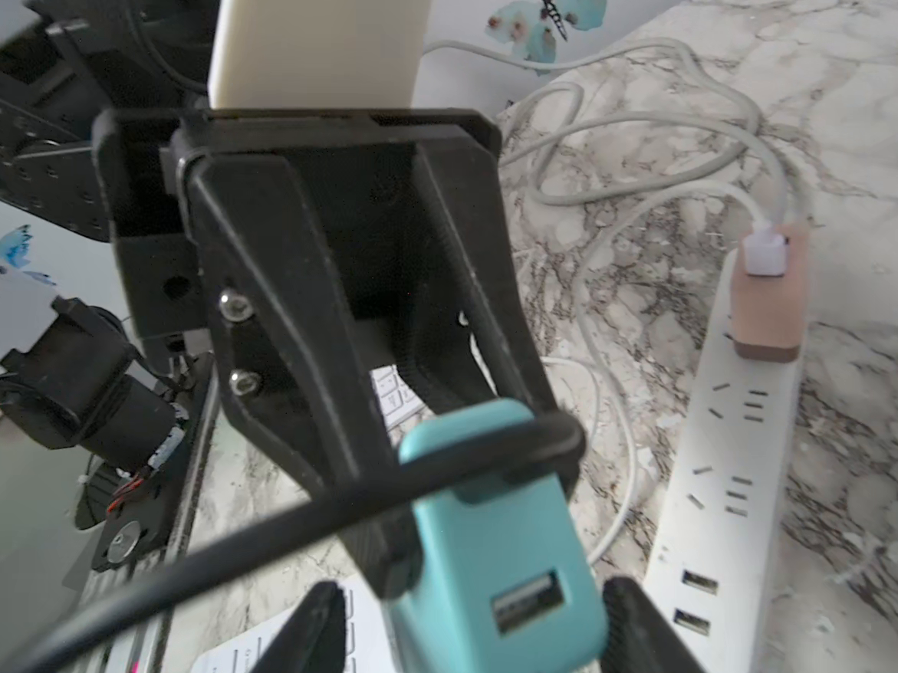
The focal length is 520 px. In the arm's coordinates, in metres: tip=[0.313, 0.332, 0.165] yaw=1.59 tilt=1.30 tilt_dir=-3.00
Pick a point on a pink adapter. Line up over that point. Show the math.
Pink adapter: at (764, 308)
Spot straight below the gripper: (460, 612)
Gap right in the image ≈ 0.098 m
Gap up in the image ≈ 0.127 m
Image right, in the arm's axes = (cos(yaw), sin(yaw)) = (cos(1.59), sin(1.59)) = (-0.019, 1.000)
Image up, in the arm's axes = (-sin(yaw), cos(yaw)) = (-1.000, -0.019)
Move = gap right * image right + gap up * image up = 0.098 * (-0.019, 1.000) + 0.127 * (-1.000, -0.019) = (-0.129, 0.096) m
New position = tip + move = (0.313, 0.332) + (-0.129, 0.096) = (0.184, 0.428) m
Distance to move = sqrt((-0.129)^2 + 0.096^2) = 0.161 m
Lined up before the move (within 0.02 m)? 0.161 >= 0.02, so no
